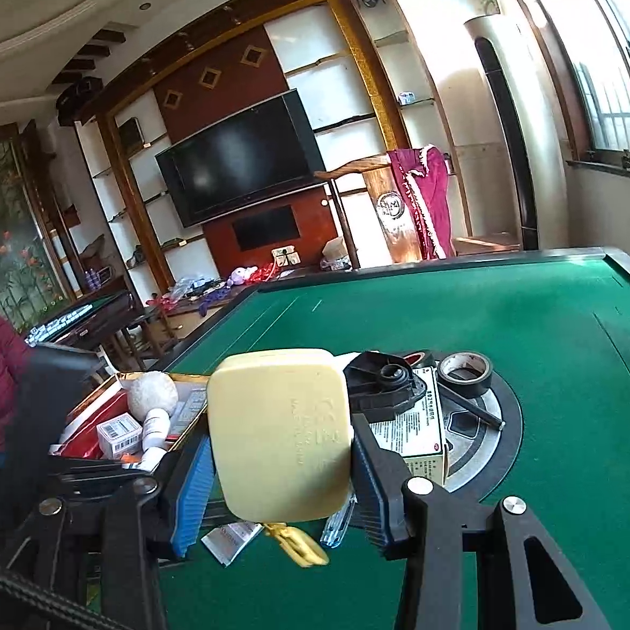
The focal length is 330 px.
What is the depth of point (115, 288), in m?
2.92
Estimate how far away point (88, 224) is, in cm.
281.8
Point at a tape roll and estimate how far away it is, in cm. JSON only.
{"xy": [473, 366], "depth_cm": 30.0}
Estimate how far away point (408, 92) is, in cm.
141.2
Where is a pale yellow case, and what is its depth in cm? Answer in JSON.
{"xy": [276, 407], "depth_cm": 10.2}
